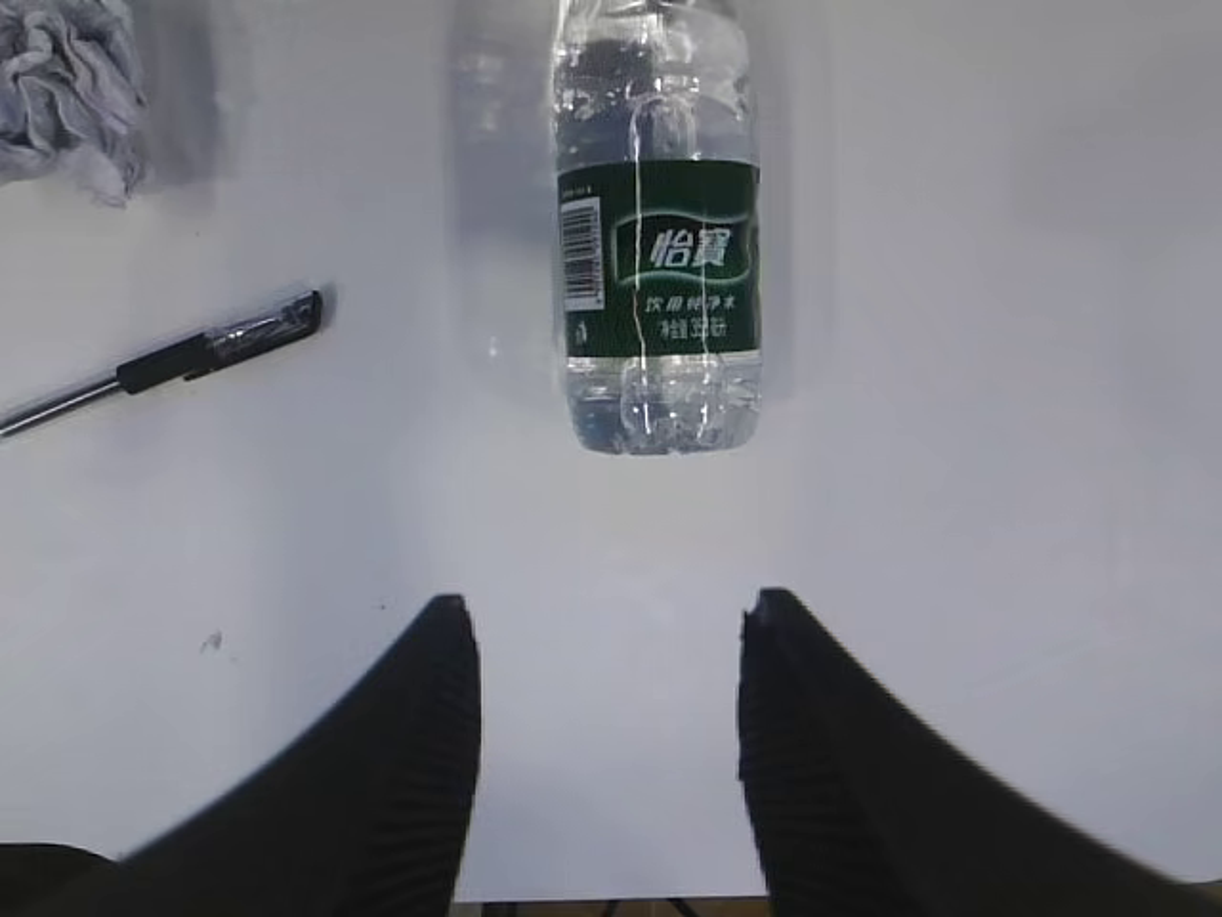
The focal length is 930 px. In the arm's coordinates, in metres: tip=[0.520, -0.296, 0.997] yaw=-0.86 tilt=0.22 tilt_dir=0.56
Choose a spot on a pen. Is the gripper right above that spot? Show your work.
Pen: at (182, 362)
Spot straight below the gripper: (579, 401)
Gap right in the picture ≈ -0.127 m
Gap up in the picture ≈ 0.007 m
Picture right, in the arm's axes = (cos(yaw), sin(yaw)) = (cos(-0.86), sin(-0.86)) = (0.652, -0.758)
Picture up, in the arm's axes = (-sin(yaw), cos(yaw)) = (0.758, 0.652)
Move = gap right × picture right + gap up × picture up = -0.127 × (0.652, -0.758) + 0.007 × (0.758, 0.652) = (-0.077, 0.101) m
New position = tip + move = (0.520, -0.296) + (-0.077, 0.101) = (0.443, -0.195) m
Length of the move = √((-0.077)² + 0.101²) = 0.127 m
Lined up (within 0.02 m)? 0.127 ≥ 0.02, so no
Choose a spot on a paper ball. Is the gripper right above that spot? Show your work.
Paper ball: at (67, 86)
Spot straight below the gripper: (579, 401)
Gap right in the picture ≈ -0.144 m
Gap up in the picture ≈ 0.088 m
Picture right, in the arm's axes = (cos(yaw), sin(yaw)) = (cos(-0.86), sin(-0.86)) = (0.652, -0.758)
Picture up, in the arm's axes = (-sin(yaw), cos(yaw)) = (0.758, 0.652)
Move = gap right × picture right + gap up × picture up = -0.144 × (0.652, -0.758) + 0.088 × (0.758, 0.652) = (-0.027, 0.167) m
New position = tip + move = (0.520, -0.296) + (-0.027, 0.167) = (0.493, -0.129) m
Length of the move = √((-0.027)² + 0.167²) = 0.169 m
Lined up (within 0.02 m)? 0.169 ≥ 0.02, so no
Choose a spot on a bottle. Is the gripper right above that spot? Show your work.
Bottle: at (659, 230)
Spot straight below the gripper: (579, 401)
Gap right in the picture ≈ 0.022 m
Gap up in the picture ≈ 0.048 m
Picture right, in the arm's axes = (cos(yaw), sin(yaw)) = (cos(-0.86), sin(-0.86)) = (0.652, -0.758)
Picture up, in the arm's axes = (-sin(yaw), cos(yaw)) = (0.758, 0.652)
Move = gap right × picture right + gap up × picture up = 0.022 × (0.652, -0.758) + 0.048 × (0.758, 0.652) = (0.051, 0.015) m
New position = tip + move = (0.520, -0.296) + (0.051, 0.015) = (0.571, -0.281) m
Length of the move = √(0.051² + 0.015²) = 0.053 m
Lined up (within 0.02 m)? 0.053 ≥ 0.02, so no
